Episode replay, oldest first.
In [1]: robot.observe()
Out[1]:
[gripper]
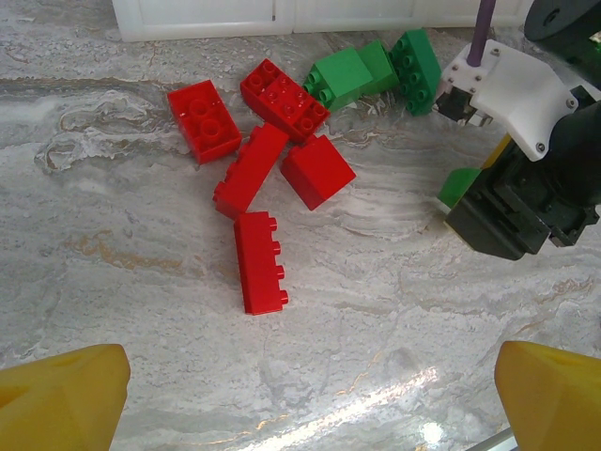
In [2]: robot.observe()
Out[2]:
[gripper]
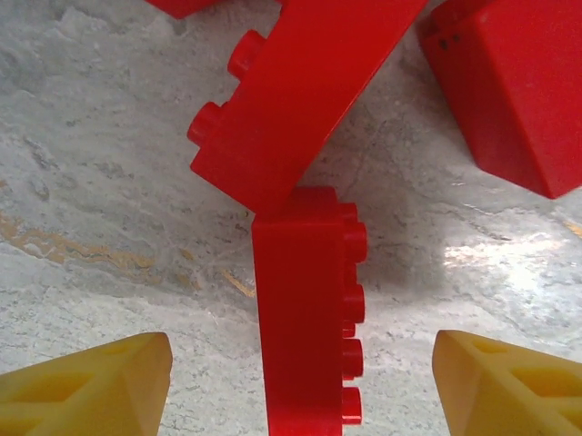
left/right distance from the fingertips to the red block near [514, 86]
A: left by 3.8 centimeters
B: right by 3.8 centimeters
B
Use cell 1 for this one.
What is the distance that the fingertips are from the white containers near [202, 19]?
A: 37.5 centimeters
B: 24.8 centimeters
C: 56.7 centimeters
B
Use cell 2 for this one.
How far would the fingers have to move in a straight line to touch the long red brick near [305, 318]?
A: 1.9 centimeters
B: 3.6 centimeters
A
